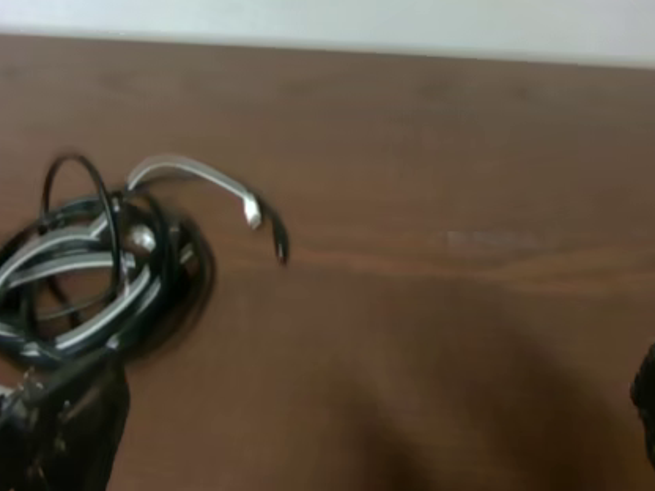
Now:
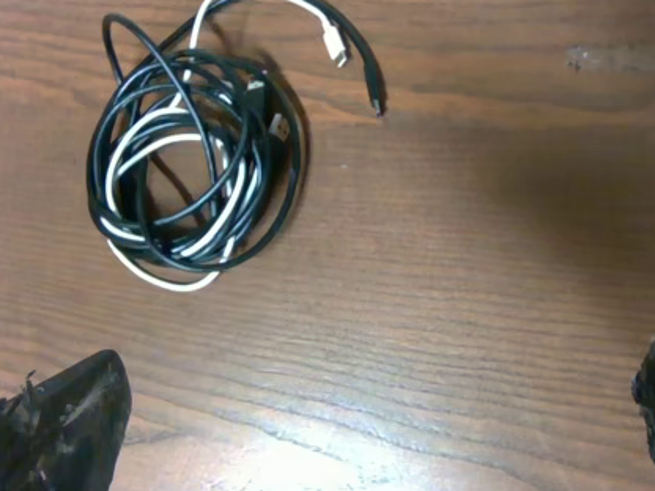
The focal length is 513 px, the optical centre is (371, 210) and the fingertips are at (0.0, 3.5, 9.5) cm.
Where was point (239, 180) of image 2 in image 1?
[140, 284]
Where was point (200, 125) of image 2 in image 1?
[115, 244]
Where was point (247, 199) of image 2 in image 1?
[144, 304]
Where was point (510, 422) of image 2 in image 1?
out of view
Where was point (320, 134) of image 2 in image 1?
[225, 277]
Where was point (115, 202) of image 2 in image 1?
out of view
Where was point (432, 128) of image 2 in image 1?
[326, 274]
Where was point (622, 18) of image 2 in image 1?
[478, 214]
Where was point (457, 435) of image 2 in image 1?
out of view
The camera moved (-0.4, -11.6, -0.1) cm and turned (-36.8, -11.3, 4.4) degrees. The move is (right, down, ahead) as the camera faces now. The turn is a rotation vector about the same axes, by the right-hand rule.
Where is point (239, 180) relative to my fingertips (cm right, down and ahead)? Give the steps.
In image 1: (140, 284)
Lens distortion: small
Without the rotation = (140, 284) rotated by (36.8, 11.3, -4.4) degrees = (231, -47)
Shift in y = -47 − 180 = -227 px
Pixels from centre = -47 − 210 = -257 px
Depth = (focal length × move down − pixels from centre × move ahead) / shift = (513 × (-11.6) − (-257) × (-0.1)) / (-227) = (-5950.8 − 25.7) / (-227) = -5976.5 / (-227) = 26.3 cm
Right of the camera = (x − centre x) × depth / focal length = (239 − 371) × 26.3 / 513 = -6.8 cm
Down from the camera = (y − centre y) × depth / focal length = (180 − 210) × 26.3 / 513 = -1.5 cm
Offset = (right, down, depth) − fingertips = (-6.8, -1.5, 26.3) − (0.0, 3.5, 9.5) = (-6.8, -5.0, 16.8) cm
Would the fingertips close on that exact spot? no
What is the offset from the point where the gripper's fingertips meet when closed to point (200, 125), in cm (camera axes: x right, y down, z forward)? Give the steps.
In image 1: (115, 244)
Lens distortion: small
Without the rotation = (115, 244) rotated by (36.8, 11.3, -4.4) degrees = (193, -92)
Shift in y = -92 − 125 = -217 px
Pixels from centre = -92 − 210 = -302 px
Depth = (focal length × move down − pixels from centre × move ahead) / shift = (513 × (-11.6) − (-302) × (-0.1)) / (-217) = (-5950.8 − 30.2) / (-217) = -5981 / (-217) = 27.6 cm
Right of the camera = (x − centre x) × depth / focal length = (200 − 371) × 27.6 / 513 = -9.2 cm
Down from the camera = (y − centre y) × depth / focal length = (125 − 210) × 27.6 / 513 = -4.6 cm
Offset = (right, down, depth) − fingertips = (-9.2, -4.6, 27.6) − (0.0, 3.5, 9.5) = (-9.2, -8.1, 18.1) cm
Would the fingertips close on that exact spot? no
